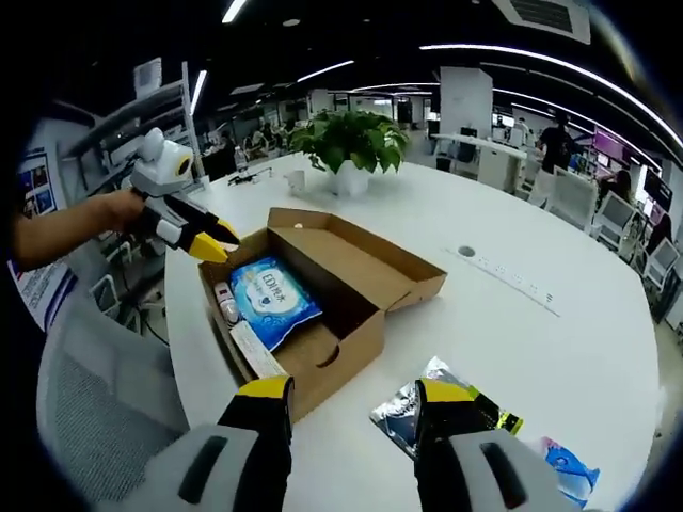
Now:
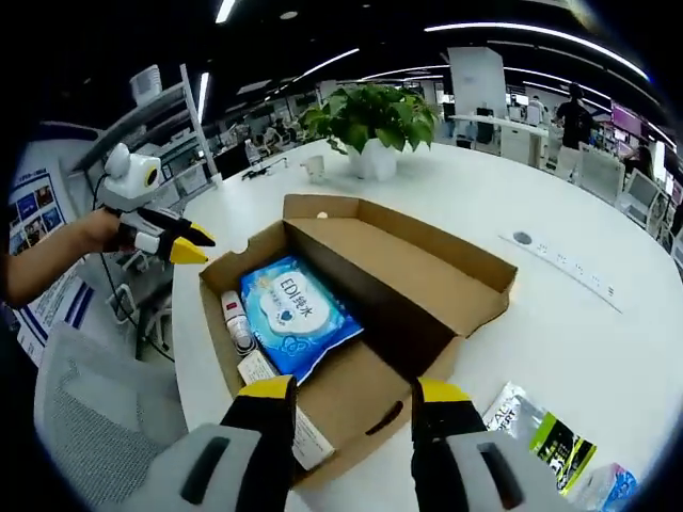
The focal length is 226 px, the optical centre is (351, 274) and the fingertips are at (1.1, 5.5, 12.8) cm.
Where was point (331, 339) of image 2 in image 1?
[298, 318]
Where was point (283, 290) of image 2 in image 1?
[264, 282]
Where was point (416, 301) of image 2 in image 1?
[355, 288]
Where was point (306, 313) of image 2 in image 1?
[281, 299]
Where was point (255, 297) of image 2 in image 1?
[242, 286]
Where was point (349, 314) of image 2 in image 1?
[312, 301]
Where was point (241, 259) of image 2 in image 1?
[232, 256]
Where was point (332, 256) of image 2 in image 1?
[303, 258]
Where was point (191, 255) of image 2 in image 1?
[210, 250]
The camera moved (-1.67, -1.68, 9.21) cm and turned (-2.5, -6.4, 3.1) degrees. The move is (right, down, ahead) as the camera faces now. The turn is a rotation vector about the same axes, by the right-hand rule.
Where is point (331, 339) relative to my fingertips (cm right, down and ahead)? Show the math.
Match in image 1: (298, 318)
Lens distortion: small
Without the rotation = (298, 318) rotated by (2.5, 6.4, -3.1) degrees = (326, 309)
Disparity in y = 309 - 339 = -30 px
Pixels from centre = 309 - 274 = 35 px
Depth = (focal length * move down - pixels from centre * move ahead) / disparity = (226 * (-1.68) - 35 * 9.21) / (-30) = (-379.68 - 322.35) / (-30) = -702.03 / (-30) = 23.4 cm
Right of the camera ~ -2.1 cm
Down from the camera ~ 7.0 cm
From the fingertips = (right, down, depth) - fingertips = (-2.1, 7.0, 23.4) - (1.1, 5.5, 12.8) = (-3.2, 1.5, 10.6) cm
Between the fingers? no
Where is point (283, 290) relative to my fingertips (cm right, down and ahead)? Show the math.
Match in image 1: (264, 282)
Lens distortion: small
Without the rotation = (264, 282) rotated by (2.5, 6.4, -3.1) degrees = (292, 276)
Disparity in y = 276 - 290 = -14 px
Pixels from centre = 276 - 274 = 2 px
Depth = (focal length * move down - pixels from centre * move ahead) / disparity = (226 * (-1.68) - 2 * 9.21) / (-14) = (-379.68 - 18.42) / (-14) = -398.1 / (-14) = 28.4 cm
Right of the camera ~ -8.9 cm
Down from the camera ~ 2.2 cm
From the fingertips = (right, down, depth) - fingertips = (-8.9, 2.2, 28.4) - (1.1, 5.5, 12.8) = (-10.0, -3.3, 15.6) cm
Between the fingers? no
